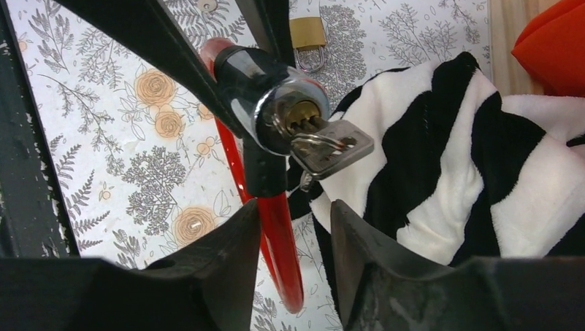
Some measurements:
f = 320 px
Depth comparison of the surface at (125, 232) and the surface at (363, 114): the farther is the surface at (125, 232).
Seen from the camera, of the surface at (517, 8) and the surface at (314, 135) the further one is the surface at (517, 8).
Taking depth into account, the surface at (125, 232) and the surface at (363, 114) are 24.6 centimetres apart.
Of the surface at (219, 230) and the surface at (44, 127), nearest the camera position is the surface at (219, 230).
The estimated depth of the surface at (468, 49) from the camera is 34.6 centimetres.
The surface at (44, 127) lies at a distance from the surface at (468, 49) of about 44.9 centimetres.
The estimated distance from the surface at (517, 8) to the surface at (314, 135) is 34.6 centimetres.
